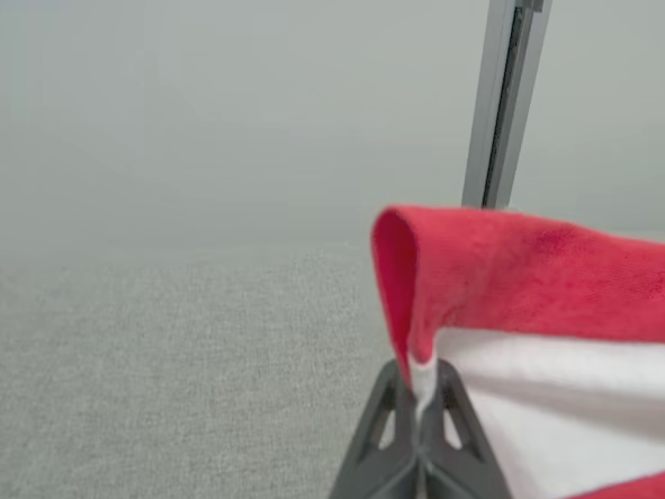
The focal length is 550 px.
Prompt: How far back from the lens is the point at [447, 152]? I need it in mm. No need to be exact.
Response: Roughly 688 mm.

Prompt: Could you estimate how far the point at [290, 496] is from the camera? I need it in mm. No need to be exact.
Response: Somewhere near 191 mm.

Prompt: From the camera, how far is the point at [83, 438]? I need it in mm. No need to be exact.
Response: I'd say 222 mm.

